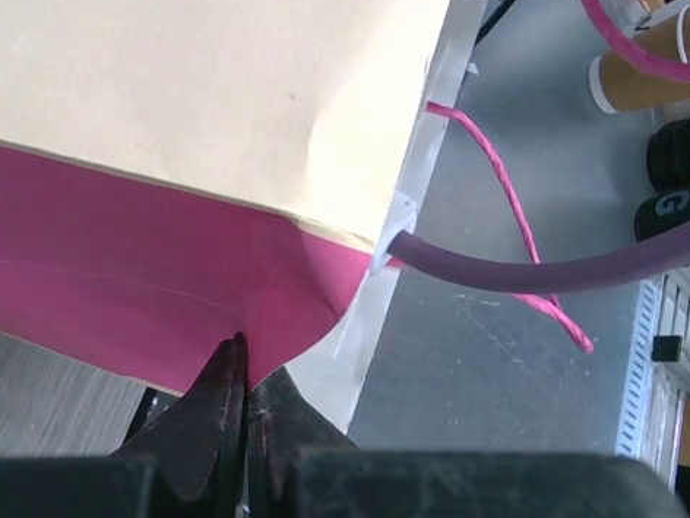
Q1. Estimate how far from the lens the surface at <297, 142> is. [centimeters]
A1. 11.5 cm

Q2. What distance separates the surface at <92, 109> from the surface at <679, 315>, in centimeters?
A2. 78.6 cm

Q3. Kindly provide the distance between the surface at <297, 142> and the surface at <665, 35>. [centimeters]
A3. 63.4 cm

